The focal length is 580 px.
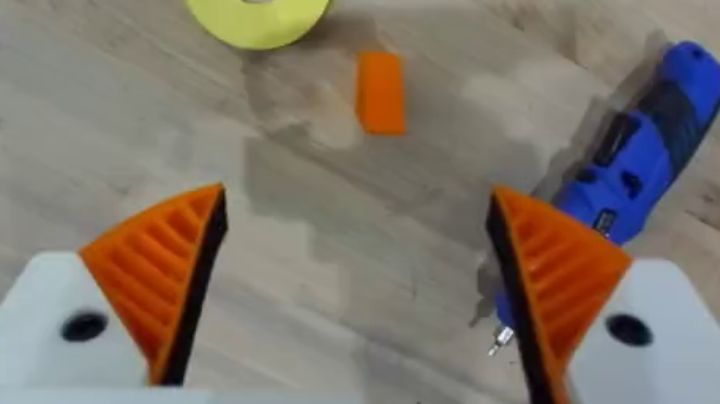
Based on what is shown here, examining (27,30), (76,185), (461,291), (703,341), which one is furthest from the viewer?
(461,291)

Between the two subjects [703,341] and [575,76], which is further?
[575,76]

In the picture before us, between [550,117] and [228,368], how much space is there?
0.898 ft

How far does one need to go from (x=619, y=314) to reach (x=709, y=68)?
28.8 centimetres

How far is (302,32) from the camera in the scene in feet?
1.090

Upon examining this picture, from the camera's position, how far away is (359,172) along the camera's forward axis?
0.374 m

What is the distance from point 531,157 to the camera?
1.244 feet

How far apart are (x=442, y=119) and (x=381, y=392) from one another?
197mm

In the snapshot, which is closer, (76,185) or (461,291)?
(76,185)

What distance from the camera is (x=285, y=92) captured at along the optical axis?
14.03 inches

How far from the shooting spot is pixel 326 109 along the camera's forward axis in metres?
0.361

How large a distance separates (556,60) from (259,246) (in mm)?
225

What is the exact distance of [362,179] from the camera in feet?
1.229

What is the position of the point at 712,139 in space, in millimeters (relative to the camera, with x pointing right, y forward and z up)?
(232, 385, 42)

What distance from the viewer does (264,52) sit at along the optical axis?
0.349 m

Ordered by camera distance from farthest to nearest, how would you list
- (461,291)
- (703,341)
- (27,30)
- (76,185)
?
(461,291) → (76,185) → (27,30) → (703,341)

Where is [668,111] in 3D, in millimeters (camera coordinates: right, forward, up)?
(182, 344, 54)

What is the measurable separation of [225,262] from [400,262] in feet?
0.382

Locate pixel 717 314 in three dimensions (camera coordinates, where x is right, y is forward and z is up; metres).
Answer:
(0.251, 0.420, -0.079)

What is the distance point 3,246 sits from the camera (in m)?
0.369

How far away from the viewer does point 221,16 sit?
327mm

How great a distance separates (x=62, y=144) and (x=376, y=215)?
204mm
